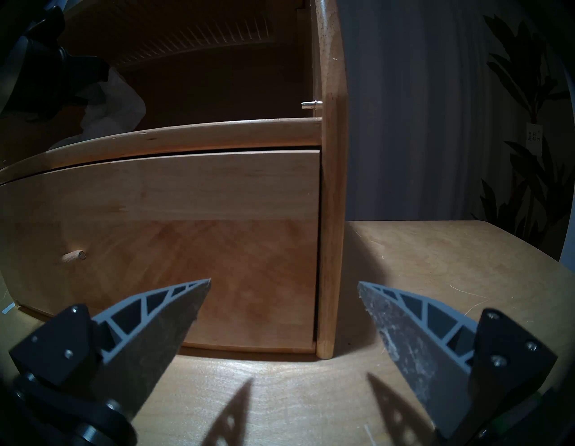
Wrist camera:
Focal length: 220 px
Q1. which of the surface at (191, 256) and the surface at (222, 132) does the camera see from farther away
A1. The surface at (191, 256)

Q2. Now determine: the surface at (175, 316) or the surface at (166, 40), which is farther from the camera?
A2. The surface at (166, 40)

Q3. What depth would a depth sensor at the camera report for the surface at (272, 211) (centimetres)?
A3. 12.3 cm

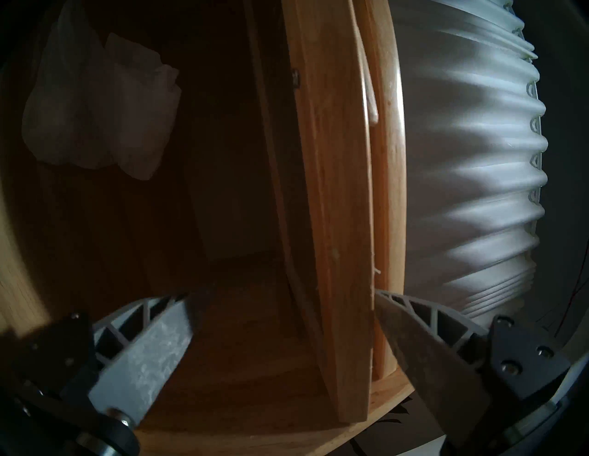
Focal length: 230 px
Q4. which of the surface at (433, 103) and the surface at (238, 180) does the camera see from farther away
A4. The surface at (433, 103)

Q5. Now determine: the surface at (195, 112) or the surface at (264, 301), which is farther from the camera?
A5. The surface at (195, 112)

Q6. What depth would a depth sensor at the camera report for the surface at (175, 280) (centimetres)?
A6. 26.5 cm

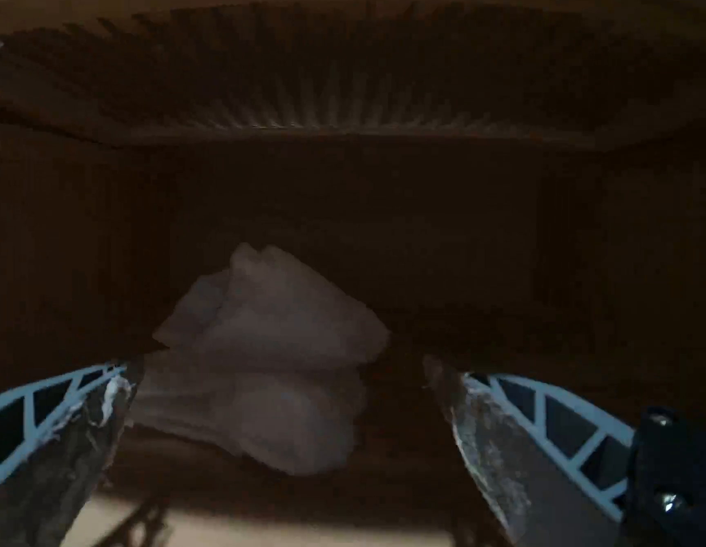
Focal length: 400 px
Q7. which of the surface at (159, 464) and the surface at (189, 272) does the camera see from farther away
A7. The surface at (189, 272)

Q8. Now determine: the surface at (143, 227) or the surface at (479, 496), which is farther from the camera?
A8. The surface at (143, 227)

Q9. What depth would a depth sensor at the camera report for the surface at (152, 281) (centimetres)?
A9. 35.3 cm

